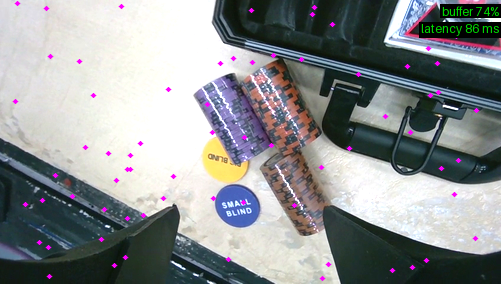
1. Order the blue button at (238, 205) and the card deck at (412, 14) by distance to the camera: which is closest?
card deck
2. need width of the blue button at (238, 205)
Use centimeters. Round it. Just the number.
5
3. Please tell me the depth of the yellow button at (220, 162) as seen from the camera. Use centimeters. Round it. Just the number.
25
